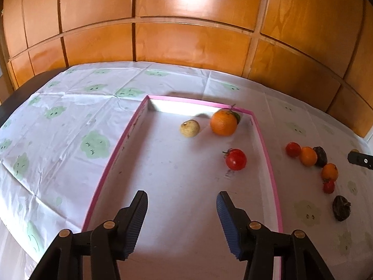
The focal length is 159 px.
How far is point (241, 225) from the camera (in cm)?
7.6
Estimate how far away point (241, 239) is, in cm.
6.7
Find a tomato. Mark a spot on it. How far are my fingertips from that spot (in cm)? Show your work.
Where the fingertips would meet: at (181, 193), depth ≈ 13.1 cm
Tomato: at (236, 159), depth ≈ 18.9 cm
Ahead = object depth − fingertip depth = 18.9 − 13.1 = 5.8 cm
Right of the fingertips ≈ 6.8 cm
Down from the fingertips ≈ -2.5 cm
Distance = √(ahead² + right² + down²) = √(5.8² + 6.8² + (-2.5)²) = 9.3 cm
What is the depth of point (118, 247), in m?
0.062
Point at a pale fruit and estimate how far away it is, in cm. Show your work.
Position in the image: (190, 127)
Opposite edges: (181, 133), (199, 124)
Size in pixels = √((199 − 181)² + (133 − 124)²) = 20 px
True size ≈ 2.9 cm
Distance from the camera = focal length × true size ÷ size in pixels = 159 × 2.9 ÷ 20 = 23.1 cm
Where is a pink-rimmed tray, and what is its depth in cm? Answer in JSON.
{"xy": [265, 153], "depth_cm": 19.3}
